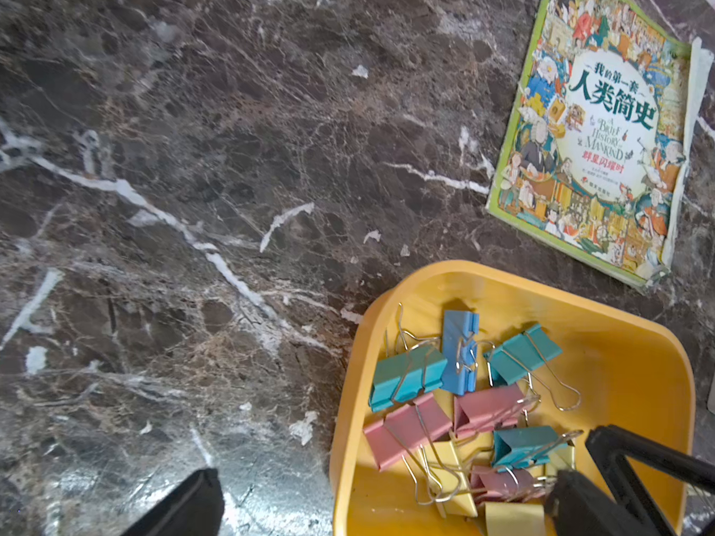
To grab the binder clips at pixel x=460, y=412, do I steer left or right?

Right

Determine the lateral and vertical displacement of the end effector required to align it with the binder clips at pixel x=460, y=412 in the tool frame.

Right: 5.1 cm and down: 9.1 cm

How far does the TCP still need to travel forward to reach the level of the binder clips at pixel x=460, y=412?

About 11.7 cm

